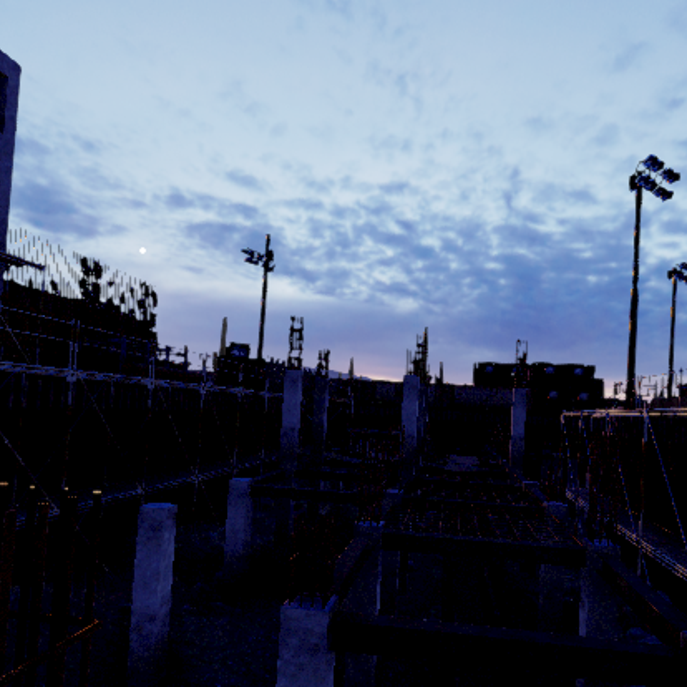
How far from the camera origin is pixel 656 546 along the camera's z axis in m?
14.1

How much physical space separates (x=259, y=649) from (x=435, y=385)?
4110 cm

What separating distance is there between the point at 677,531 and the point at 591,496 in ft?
26.6

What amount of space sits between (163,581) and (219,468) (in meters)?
14.2

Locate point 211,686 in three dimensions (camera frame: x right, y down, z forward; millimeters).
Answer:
(-3046, 8092, 12008)

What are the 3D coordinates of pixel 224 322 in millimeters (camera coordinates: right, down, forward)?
(-14155, -1957, 67380)

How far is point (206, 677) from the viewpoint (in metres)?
12.3

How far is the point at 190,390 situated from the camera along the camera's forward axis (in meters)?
25.9

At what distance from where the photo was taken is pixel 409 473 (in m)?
20.9

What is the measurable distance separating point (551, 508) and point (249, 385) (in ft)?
97.6

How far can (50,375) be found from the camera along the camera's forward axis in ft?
56.0

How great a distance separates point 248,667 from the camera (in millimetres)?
12777

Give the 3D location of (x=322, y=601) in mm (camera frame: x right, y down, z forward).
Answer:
(-239, 3283, 6431)

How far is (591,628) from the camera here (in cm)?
1001

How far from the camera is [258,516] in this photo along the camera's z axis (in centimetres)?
2812

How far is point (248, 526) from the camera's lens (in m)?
17.2

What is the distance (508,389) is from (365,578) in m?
43.2

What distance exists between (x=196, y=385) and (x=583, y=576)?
691 inches
